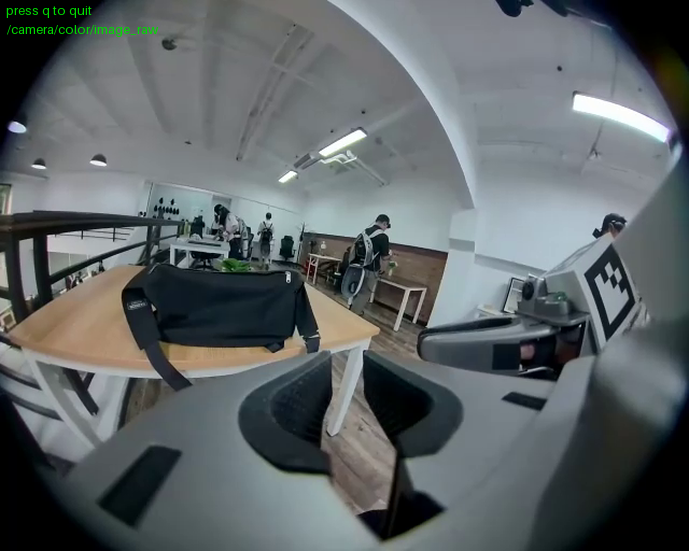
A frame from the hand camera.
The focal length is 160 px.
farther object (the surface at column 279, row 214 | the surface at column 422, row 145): surface at column 279, row 214
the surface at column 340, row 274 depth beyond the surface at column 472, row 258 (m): 1.74
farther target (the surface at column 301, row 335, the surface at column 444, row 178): surface at column 444, row 178
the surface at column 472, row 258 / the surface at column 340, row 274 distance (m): 2.71
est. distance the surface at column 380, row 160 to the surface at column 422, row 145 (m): 1.14
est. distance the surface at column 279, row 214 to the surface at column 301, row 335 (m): 6.26
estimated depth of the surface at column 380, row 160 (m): 3.23
